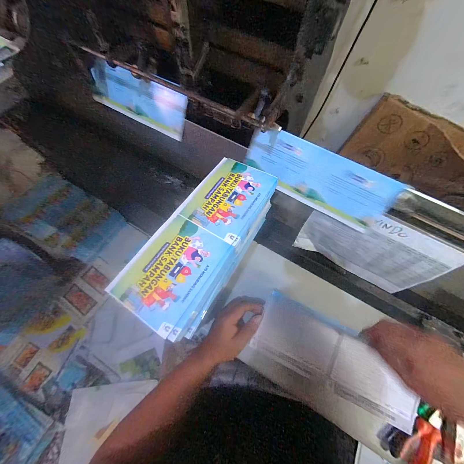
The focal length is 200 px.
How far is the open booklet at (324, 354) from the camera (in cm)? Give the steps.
Opposite edges: (262, 317), (419, 404)
Actual span ≈ 34.7 cm
Apparent span = √((419 - 262)² + (404 - 317)²) = 179 px
Distance = focal length × actual span / apparent span = 200 × 34.7 / 179 = 38.8 cm
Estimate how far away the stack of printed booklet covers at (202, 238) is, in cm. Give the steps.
Opposite edges: (267, 173), (142, 322)
Actual span ≈ 32.2 cm
Apparent span = √((267 - 142)² + (322 - 173)²) = 194 px
Distance = focal length × actual span / apparent span = 200 × 32.2 / 194 = 33.2 cm
